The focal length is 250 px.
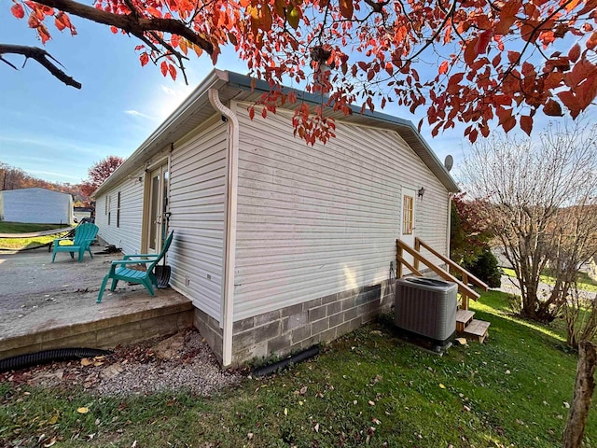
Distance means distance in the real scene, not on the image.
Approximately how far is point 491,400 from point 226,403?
10.2 ft

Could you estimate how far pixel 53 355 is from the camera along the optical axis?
2572mm

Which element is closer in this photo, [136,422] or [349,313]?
[136,422]

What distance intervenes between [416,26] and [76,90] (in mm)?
3478

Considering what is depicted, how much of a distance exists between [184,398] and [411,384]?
2.65m

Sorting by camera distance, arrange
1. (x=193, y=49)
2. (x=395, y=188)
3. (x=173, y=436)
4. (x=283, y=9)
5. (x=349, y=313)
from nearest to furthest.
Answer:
(x=283, y=9), (x=173, y=436), (x=193, y=49), (x=349, y=313), (x=395, y=188)

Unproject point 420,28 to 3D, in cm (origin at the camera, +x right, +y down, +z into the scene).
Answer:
(137, -220, 285)

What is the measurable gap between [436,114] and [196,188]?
3106 mm

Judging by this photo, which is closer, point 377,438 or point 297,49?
point 377,438

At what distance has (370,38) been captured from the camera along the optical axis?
3395 mm

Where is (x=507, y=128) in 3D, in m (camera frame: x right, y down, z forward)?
(1.25, -0.57, 1.51)

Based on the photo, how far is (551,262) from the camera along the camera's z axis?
7000 mm

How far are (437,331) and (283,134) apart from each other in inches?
156

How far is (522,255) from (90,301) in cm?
1056

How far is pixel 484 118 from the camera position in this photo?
5.78 ft

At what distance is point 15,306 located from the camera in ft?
10.5

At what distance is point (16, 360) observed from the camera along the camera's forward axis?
2.41 meters

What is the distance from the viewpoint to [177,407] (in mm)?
2332

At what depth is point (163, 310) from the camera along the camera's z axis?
10.8ft

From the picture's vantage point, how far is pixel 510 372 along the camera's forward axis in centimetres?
386

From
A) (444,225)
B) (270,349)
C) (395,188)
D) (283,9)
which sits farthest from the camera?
(444,225)

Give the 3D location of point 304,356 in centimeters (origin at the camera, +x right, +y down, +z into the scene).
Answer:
(9, 185, 355)

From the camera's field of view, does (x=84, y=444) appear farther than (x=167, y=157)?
No
